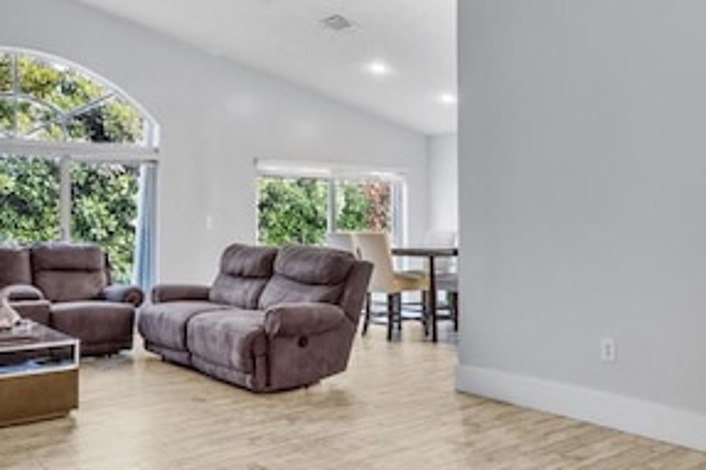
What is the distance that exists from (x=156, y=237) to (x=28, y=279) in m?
1.55

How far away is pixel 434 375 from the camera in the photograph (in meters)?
5.26

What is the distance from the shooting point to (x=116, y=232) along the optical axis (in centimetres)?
767

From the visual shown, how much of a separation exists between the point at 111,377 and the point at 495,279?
9.33 feet

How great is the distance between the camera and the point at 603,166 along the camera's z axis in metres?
3.88

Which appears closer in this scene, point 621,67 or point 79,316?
point 621,67

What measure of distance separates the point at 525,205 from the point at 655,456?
1.58 meters

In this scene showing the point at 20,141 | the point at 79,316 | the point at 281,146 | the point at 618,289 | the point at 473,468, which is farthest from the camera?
the point at 281,146

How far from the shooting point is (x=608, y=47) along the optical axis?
12.6 ft

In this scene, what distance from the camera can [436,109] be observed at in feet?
29.8

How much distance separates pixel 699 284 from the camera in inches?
136

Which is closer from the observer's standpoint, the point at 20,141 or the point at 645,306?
the point at 645,306

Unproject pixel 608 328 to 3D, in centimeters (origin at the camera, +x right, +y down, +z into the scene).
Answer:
(137, 50, 386)

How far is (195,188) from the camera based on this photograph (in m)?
8.02

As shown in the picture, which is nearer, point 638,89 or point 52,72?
point 638,89

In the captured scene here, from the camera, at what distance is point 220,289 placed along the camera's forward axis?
6.27m

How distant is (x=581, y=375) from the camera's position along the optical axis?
400 centimetres

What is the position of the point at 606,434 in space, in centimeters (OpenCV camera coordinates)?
(131, 102, 372)

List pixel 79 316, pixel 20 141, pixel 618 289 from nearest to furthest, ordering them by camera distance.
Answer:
pixel 618 289, pixel 79 316, pixel 20 141

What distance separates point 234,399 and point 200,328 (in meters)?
0.80

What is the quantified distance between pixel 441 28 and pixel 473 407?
3.58m

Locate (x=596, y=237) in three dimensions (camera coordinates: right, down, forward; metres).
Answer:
(1.33, 0.01, 3.92)

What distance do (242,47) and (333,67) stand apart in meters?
0.98
